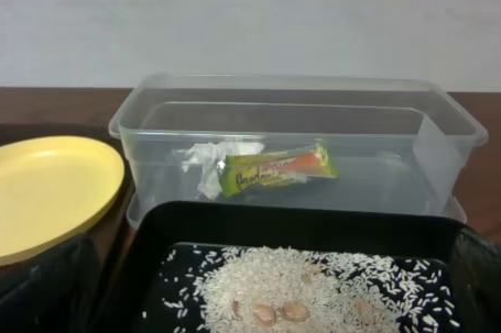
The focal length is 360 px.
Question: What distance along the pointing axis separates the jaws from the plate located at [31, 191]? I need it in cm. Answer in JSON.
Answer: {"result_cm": 23.6}

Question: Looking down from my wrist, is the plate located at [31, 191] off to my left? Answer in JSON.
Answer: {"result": true}

